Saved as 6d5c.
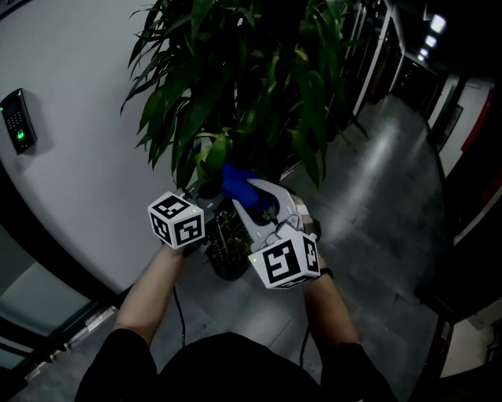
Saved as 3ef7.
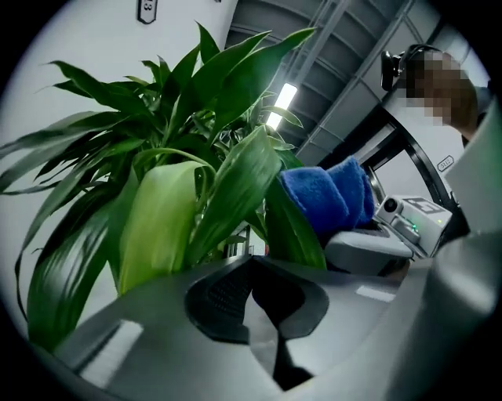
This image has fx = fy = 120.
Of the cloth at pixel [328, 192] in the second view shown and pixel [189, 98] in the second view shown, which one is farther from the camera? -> Looks like pixel [189, 98] in the second view shown.
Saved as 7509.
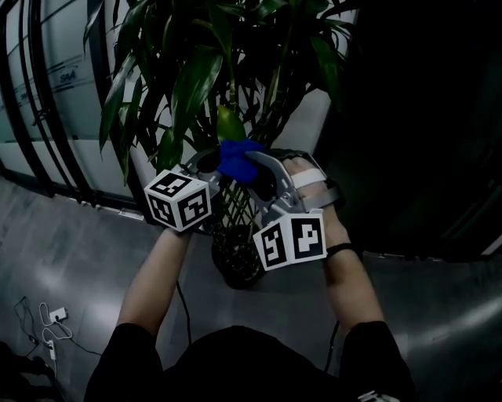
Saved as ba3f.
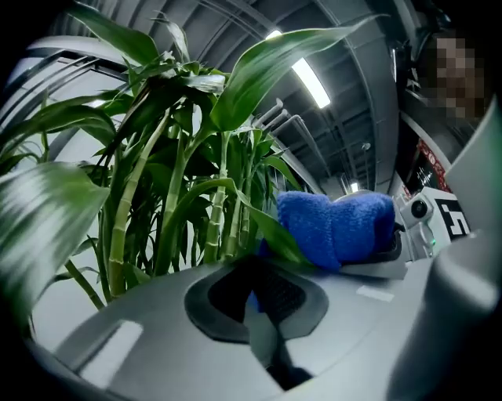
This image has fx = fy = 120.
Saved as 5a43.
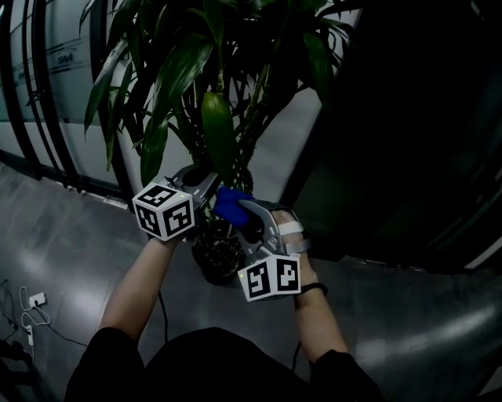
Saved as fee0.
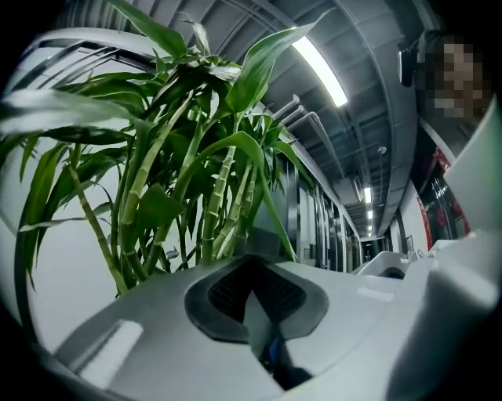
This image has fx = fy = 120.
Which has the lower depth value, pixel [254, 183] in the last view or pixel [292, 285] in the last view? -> Pixel [292, 285] in the last view is nearer.
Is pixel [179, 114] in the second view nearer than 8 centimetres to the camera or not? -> No
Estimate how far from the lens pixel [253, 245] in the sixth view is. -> 86.1 centimetres.
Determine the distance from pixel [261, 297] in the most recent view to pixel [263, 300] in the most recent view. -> The distance is about 0.4 centimetres.
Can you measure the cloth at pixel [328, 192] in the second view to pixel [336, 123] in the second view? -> I get 223.5 centimetres.
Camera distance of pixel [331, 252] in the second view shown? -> Roughly 6.8 centimetres.
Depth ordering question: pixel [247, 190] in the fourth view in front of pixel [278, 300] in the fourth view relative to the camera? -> No
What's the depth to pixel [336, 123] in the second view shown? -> Estimated at 144.3 centimetres.
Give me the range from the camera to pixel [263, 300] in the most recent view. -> Around 8.7 centimetres.
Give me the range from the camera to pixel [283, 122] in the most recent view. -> It's roughly 157.9 centimetres from the lens.
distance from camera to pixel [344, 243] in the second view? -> It's roughly 6.2 centimetres from the lens.
